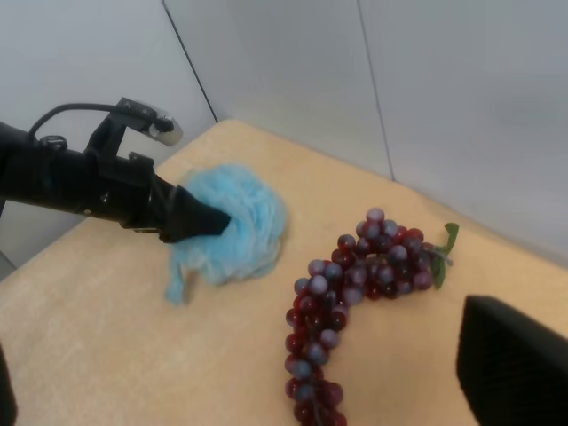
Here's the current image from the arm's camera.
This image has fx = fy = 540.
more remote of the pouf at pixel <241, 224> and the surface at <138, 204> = pouf at pixel <241, 224>
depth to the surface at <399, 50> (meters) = 0.480
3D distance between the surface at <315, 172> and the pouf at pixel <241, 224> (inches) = 5.4
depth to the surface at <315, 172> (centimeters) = 71.0
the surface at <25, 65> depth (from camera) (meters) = 0.644
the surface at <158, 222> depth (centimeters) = 54.8
